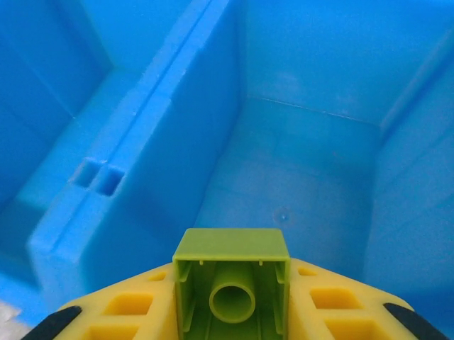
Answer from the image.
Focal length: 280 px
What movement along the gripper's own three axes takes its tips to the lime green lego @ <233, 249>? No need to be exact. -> The displacement from the fingertips to the lime green lego @ <233, 249> in the end-effector frame is 0 millimeters right, 18 millimeters up and 8 millimeters back.
